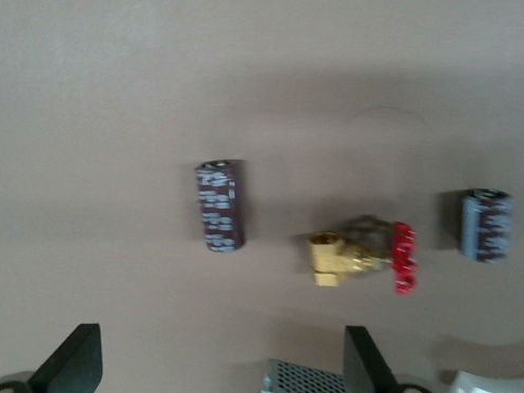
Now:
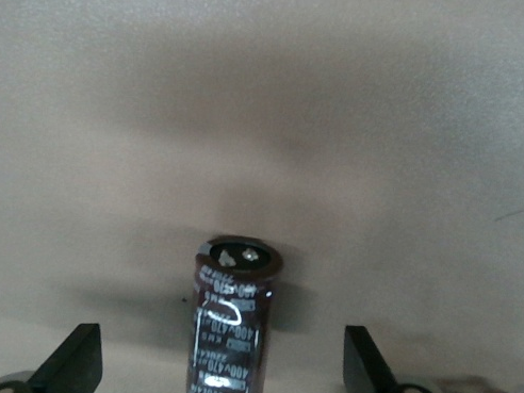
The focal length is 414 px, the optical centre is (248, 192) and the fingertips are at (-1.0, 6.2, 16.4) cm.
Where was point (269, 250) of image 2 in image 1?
[230, 161]
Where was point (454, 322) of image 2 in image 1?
[340, 185]
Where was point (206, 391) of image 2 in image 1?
[213, 236]
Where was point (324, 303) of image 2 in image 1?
[268, 187]
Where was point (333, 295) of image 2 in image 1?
[271, 183]
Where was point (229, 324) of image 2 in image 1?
[215, 195]
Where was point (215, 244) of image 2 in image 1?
[203, 163]
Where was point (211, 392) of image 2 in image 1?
[216, 236]
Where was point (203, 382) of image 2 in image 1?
[211, 231]
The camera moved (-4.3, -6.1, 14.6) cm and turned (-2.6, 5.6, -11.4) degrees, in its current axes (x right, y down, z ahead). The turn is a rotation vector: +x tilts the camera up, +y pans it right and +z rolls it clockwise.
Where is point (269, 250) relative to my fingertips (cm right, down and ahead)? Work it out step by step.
Match in image 1: (230, 161)
Lens distortion: small
With the camera's turn undone = (230, 161) rotated by (2.6, -5.6, 11.4) degrees = (198, 135)
Parallax in y = 135 - 250 = -115 px
Pixels from centre = 135 - 192 = -57 px
Depth = (focal length × move down - pixels from centre × move ahead) / parallax = (414 × (-6.1) - (-57) × 14.6) / (-115) = (-2525.4 - (-832.2)) / (-115) = -1693.2 / (-115) = 14.7 cm
Right of the camera = (x - centre x) × depth / focal length = (269 - 248) × 14.7 / 414 = 0.7 cm
Down from the camera = (y - centre y) × depth / focal length = (250 - 192) × 14.7 / 414 = 2.1 cm
From the fingertips = (right, down, depth) - fingertips = (0.7, 2.1, 14.7) - (-1.0, 6.2, 16.4) = (1.7, -4.1, -1.7) cm
Is that point where the fingertips would close? no
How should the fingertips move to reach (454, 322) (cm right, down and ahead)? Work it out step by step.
Match in image 1: (340, 185)
Lens distortion: small
With the camera's turn undone = (340, 185) rotated by (2.6, -5.6, 11.4) degrees = (300, 181)
Parallax in x = 300 - 454 = -154 px
Pixels from centre = 300 - 248 = 52 px
Depth = (focal length × move right - pixels from centre × move ahead) / parallax = (414 × (-4.3) - 52 × 14.6) / (-154) = (-1780.2 - 759.2) / (-154) = -2539.4 / (-154) = 16.5 cm
Right of the camera = (x - centre x) × depth / focal length = (454 - 248) × 16.5 / 414 = 8.2 cm
Down from the camera = (y - centre y) × depth / focal length = (322 - 192) × 16.5 / 414 = 5.2 cm
From the fingertips = (right, down, depth) - fingertips = (8.2, 5.2, 16.5) - (-1.0, 6.2, 16.4) = (9.2, -1.0, 0.1) cm
Is that point where the fingertips would close? no
